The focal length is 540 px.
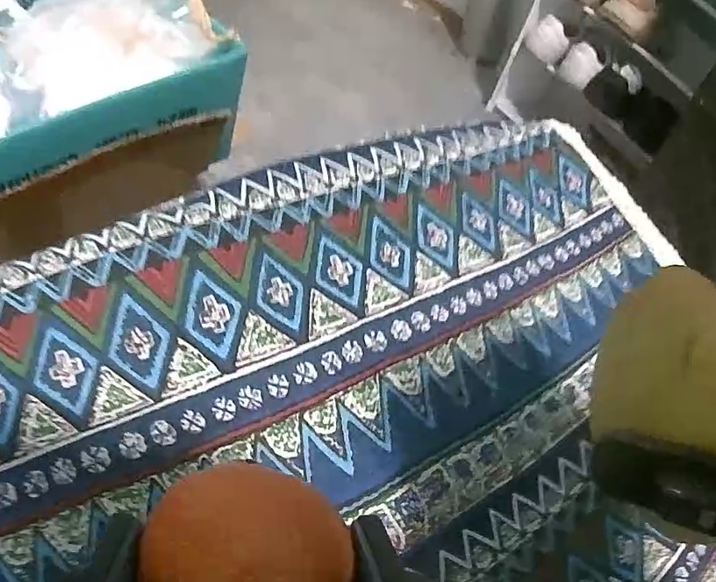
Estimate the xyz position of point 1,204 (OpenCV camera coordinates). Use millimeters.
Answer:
(-252, -74, 327)

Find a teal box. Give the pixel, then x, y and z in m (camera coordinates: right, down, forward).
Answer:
(35, 147), at (-0.216, -0.111, 0.320)

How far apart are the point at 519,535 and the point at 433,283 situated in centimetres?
14.2

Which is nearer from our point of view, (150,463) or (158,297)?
(150,463)

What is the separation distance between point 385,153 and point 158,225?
148mm

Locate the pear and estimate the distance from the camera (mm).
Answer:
(693, 375), 118 mm

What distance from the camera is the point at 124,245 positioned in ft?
0.744

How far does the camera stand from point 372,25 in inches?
52.77

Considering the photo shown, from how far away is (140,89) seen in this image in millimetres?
358

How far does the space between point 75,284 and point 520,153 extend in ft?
1.003

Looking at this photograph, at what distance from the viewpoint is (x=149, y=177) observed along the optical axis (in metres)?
0.433

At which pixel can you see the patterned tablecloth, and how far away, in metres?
(70, 357), 0.204 metres

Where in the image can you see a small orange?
[246, 568]

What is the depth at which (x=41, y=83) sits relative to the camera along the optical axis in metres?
0.346

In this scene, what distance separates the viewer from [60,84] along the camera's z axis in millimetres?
353

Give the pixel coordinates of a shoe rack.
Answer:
(640, 6)

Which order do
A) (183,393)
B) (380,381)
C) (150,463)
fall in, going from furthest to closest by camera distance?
1. (380,381)
2. (183,393)
3. (150,463)

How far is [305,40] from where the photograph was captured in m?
1.191

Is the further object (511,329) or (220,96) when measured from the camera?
(220,96)

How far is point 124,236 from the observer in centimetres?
22.9

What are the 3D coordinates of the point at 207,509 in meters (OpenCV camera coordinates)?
(-0.028, 0.041, 0.092)
